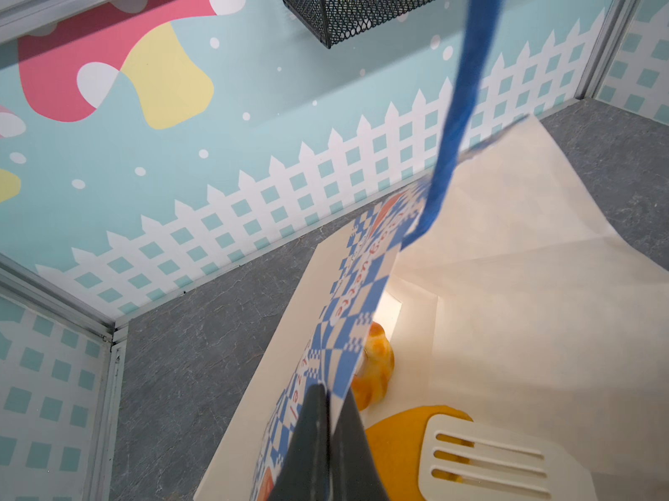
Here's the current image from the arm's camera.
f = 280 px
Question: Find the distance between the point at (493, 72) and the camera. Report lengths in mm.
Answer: 557

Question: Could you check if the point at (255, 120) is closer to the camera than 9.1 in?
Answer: No

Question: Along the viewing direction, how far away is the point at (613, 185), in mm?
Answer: 501

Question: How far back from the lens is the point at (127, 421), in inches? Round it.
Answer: 17

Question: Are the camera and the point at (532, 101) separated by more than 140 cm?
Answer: No

